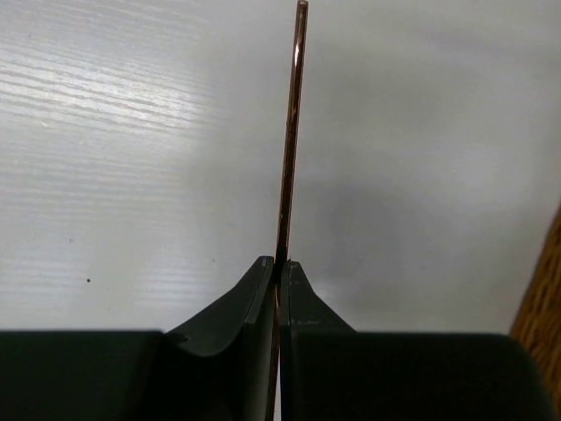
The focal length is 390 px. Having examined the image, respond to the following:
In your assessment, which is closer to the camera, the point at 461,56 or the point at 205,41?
the point at 205,41

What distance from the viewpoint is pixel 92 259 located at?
8.78 inches

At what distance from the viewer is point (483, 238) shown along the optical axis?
0.257m

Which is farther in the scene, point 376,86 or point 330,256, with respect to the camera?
point 330,256

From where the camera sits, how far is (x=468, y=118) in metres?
0.233

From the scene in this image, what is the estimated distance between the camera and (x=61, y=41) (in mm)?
193

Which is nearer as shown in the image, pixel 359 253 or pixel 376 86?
pixel 376 86

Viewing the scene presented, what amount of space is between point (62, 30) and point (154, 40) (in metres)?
0.043

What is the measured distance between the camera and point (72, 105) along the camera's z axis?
0.201 m

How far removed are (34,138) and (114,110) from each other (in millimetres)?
43

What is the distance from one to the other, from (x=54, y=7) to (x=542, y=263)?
1.074 feet

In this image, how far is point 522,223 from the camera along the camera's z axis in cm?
25.8

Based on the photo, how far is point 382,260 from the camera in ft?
0.821

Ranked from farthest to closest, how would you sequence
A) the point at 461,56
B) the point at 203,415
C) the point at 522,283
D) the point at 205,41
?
the point at 522,283 > the point at 461,56 > the point at 205,41 > the point at 203,415

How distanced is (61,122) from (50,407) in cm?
20.5

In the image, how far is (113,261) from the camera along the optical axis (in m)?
0.225

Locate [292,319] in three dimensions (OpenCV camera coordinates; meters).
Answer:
(0.003, 0.024, 0.087)

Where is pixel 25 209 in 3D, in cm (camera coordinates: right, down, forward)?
(-13.6, -0.1, 21.1)

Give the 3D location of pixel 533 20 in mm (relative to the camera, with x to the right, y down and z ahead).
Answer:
(146, -110, 223)

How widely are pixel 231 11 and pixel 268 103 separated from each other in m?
0.048

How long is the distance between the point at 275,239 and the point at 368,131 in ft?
0.275

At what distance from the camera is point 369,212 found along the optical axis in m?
0.240

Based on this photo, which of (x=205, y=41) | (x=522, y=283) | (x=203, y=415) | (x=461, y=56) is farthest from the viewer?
(x=522, y=283)
